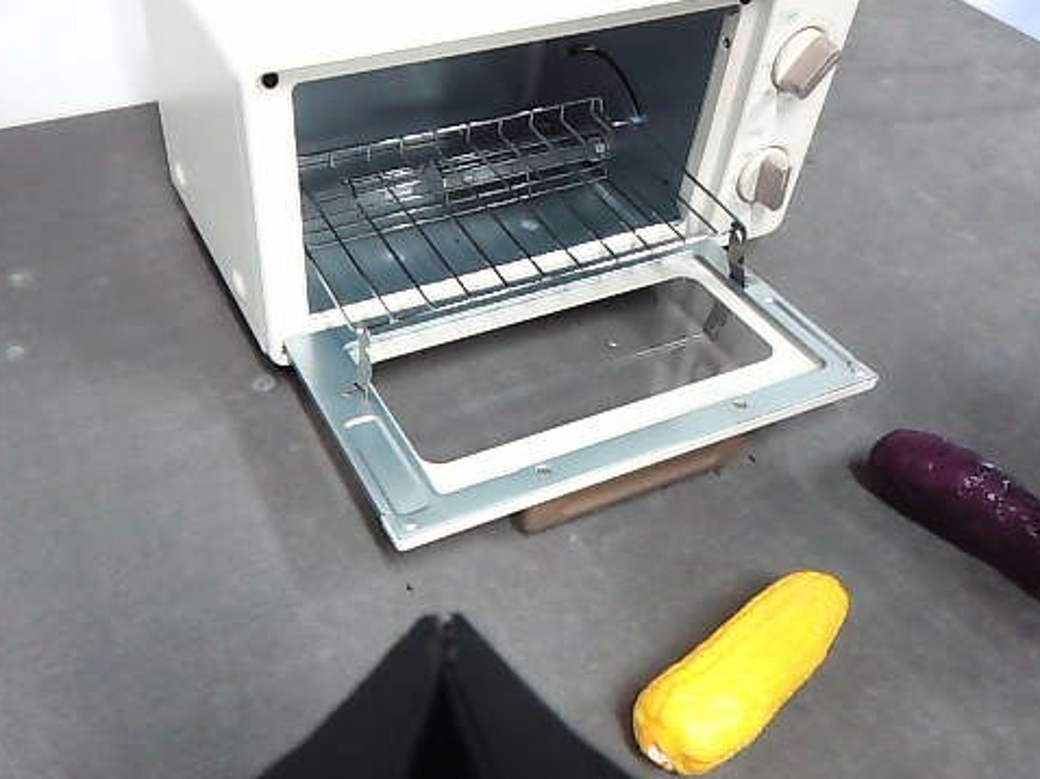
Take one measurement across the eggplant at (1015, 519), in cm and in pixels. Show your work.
True size ≈ 4.0 cm
Edge pixels: (988, 561), (1032, 494)
Size in pixels = √((1032 − 988)² + (561 − 494)²) = 80 px
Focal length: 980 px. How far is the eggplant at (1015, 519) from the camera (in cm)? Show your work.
Depth = focal length × true size / size in pixels = 980 × 4.0 / 80 = 49.0 cm
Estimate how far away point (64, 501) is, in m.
0.521
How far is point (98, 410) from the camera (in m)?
0.568
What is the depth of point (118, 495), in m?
0.526
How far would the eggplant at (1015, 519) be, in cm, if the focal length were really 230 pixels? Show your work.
Depth = focal length × true size / size in pixels = 230 × 4.0 / 80 = 11.5 cm
